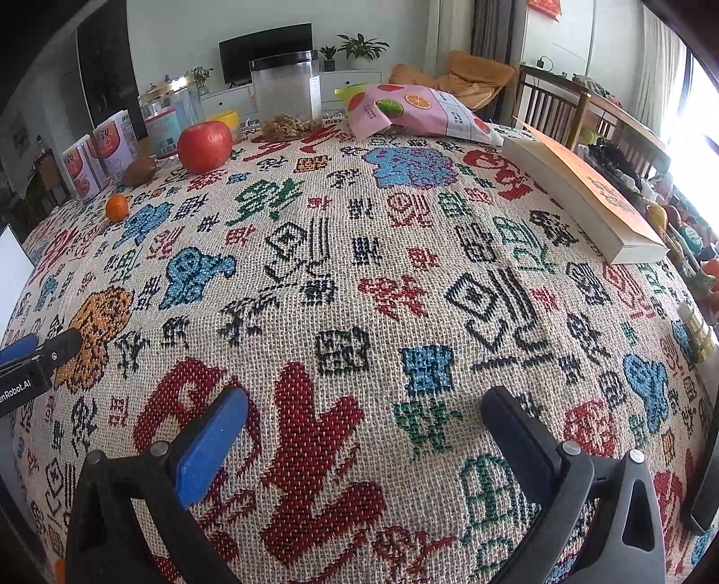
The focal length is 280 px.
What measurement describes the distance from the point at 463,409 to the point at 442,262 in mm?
86

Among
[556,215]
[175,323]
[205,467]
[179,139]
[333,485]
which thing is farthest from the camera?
[179,139]

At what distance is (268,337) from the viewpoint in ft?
0.41

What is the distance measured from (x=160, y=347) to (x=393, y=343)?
0.12 meters

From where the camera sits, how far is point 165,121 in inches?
8.96

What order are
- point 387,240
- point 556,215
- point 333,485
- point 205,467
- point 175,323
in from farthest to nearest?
point 556,215 > point 387,240 > point 175,323 > point 333,485 > point 205,467

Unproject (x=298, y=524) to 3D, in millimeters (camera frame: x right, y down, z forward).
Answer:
(-24, 81, 79)

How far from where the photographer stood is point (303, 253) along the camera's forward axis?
0.16 metres

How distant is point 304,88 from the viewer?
9.49 inches

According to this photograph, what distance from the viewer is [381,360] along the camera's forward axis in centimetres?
12.0

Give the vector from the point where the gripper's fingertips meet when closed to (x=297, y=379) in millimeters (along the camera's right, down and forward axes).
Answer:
(-29, -6, -15)

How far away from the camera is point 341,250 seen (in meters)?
0.16

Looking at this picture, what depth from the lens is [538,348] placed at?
0.12m

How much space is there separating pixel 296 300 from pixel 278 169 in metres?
0.17

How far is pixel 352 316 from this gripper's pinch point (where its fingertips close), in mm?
34

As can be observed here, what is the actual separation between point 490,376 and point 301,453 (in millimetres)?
87

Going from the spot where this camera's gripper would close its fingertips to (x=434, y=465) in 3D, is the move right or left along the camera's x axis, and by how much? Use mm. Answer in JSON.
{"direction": "right", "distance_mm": 26}

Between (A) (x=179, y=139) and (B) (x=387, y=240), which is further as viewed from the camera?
(A) (x=179, y=139)

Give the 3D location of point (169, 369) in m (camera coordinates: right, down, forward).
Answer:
(-0.099, 0.031, 0.114)

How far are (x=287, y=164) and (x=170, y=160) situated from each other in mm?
205

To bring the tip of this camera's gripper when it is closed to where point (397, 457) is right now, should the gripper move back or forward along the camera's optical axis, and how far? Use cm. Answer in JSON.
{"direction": "back", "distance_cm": 3.4}

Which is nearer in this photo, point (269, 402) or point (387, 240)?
point (269, 402)

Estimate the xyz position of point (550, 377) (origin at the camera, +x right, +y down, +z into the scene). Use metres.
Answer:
(0.092, 0.033, 0.111)

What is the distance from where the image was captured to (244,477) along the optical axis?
8.9 centimetres

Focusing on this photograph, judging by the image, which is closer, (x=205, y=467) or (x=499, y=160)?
(x=205, y=467)

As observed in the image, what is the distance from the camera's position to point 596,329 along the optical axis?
12.5cm

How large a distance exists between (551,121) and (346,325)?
2000 mm
